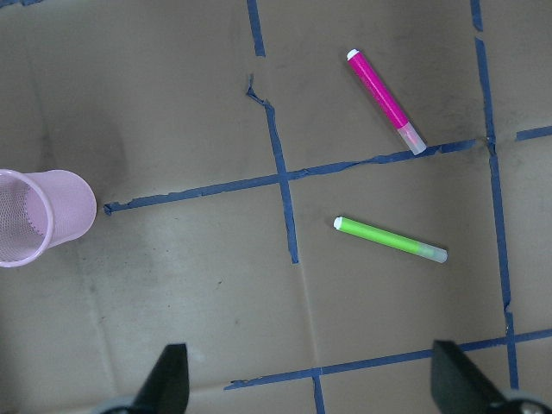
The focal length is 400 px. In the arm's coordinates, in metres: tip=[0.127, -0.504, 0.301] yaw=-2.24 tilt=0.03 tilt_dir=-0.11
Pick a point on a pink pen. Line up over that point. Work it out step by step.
Pink pen: pixel (359, 64)
Where the gripper would land: (293, 239)
Error right in the picture ≈ 0.074 m
Error up in the picture ≈ 0.192 m
Picture right, in the arm's axes = (cos(yaw), sin(yaw)) = (cos(-2.24), sin(-2.24)) = (-0.620, -0.784)
Picture up, in the arm's axes = (-sin(yaw), cos(yaw)) = (0.784, -0.620)
Move = error right × picture right + error up × picture up = 0.074 × (-0.620, -0.784) + 0.192 × (0.784, -0.620) = (0.105, -0.177) m
New position = tip + move = (0.127, -0.504) + (0.105, -0.177) = (0.232, -0.681) m
Length of the move = √(0.105² + (-0.177)²) = 0.206 m
Lined up before the move (within 0.02 m)? 0.206 ≥ 0.02, so no
